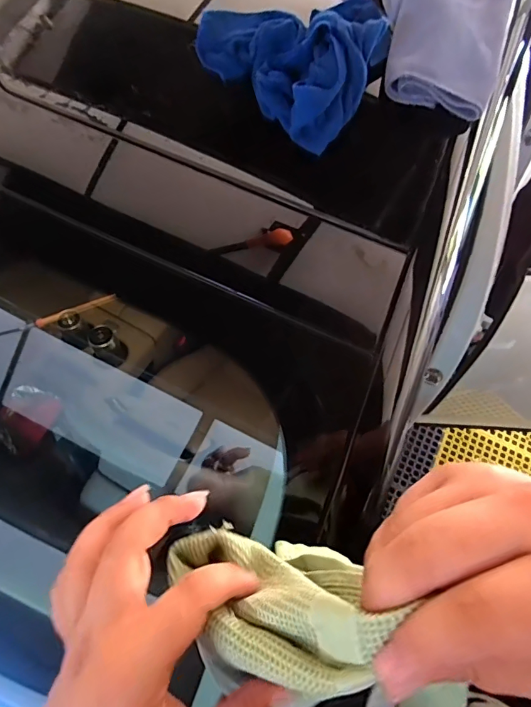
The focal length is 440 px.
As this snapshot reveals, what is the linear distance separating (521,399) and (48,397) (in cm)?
174.5

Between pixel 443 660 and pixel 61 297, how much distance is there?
1592 millimetres

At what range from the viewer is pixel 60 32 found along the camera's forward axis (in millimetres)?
1708

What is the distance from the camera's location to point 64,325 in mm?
1143

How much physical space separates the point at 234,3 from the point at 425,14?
1.52 m

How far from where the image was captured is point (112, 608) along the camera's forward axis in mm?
216

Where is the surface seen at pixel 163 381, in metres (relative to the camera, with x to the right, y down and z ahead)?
(-0.327, 0.087, 1.432)

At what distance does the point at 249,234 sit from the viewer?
103.3 centimetres

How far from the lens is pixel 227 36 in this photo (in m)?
0.47

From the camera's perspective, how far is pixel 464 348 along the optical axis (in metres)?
1.17

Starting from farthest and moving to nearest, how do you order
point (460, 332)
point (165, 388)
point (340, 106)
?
point (165, 388) > point (460, 332) > point (340, 106)

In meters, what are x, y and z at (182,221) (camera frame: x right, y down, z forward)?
(-0.202, -0.322, 1.049)

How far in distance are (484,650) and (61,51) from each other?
7.405 feet

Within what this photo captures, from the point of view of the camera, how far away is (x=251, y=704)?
0.21m

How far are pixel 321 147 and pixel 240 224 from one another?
0.60m

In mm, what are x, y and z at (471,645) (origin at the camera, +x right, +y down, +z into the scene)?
(64, 91, 142)

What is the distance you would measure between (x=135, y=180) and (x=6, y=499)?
1203 mm

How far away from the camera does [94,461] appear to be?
2.752 ft

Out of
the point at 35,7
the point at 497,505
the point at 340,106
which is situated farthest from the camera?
the point at 35,7

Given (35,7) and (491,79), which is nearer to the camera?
(491,79)

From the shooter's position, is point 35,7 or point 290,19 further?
point 35,7

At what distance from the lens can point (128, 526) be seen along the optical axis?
23.1 cm

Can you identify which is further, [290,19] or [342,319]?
[342,319]
